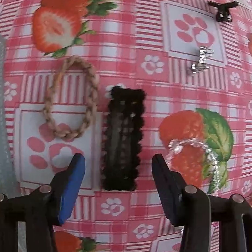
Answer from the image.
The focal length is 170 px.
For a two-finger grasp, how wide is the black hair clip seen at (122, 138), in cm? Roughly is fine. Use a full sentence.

Side to side, the width of the black hair clip seen at (122, 138) is about 3 cm.

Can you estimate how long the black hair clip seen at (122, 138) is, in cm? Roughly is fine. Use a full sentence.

The estimate for the length of the black hair clip seen at (122, 138) is 8 cm.

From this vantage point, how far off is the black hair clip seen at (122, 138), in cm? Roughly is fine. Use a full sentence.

The range from the camera to the black hair clip seen at (122, 138) is 12 cm.

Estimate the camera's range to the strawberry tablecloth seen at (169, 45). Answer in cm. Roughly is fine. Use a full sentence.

The camera sees the strawberry tablecloth seen at (169, 45) at a depth of 14 cm.

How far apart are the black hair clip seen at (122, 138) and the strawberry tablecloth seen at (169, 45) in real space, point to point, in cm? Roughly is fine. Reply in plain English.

Straight-line distance, the black hair clip seen at (122, 138) to the strawberry tablecloth seen at (169, 45): 10 cm.

